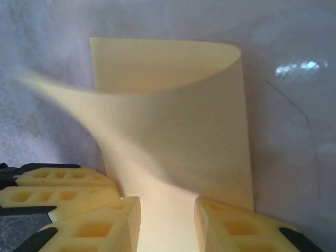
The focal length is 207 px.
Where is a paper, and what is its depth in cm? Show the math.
Position in the image: (173, 131)
Edges: (110, 38), (224, 201)
Span in the image = √((224 − 110)² + (201 − 38)²) = 199 px
Physical span ≈ 8.5 cm
Distance = focal length × physical span ÷ span in the image = 207 × 8.5 ÷ 199 = 8.8 cm
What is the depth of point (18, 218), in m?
0.094
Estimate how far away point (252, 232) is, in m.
0.068
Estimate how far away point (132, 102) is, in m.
0.096
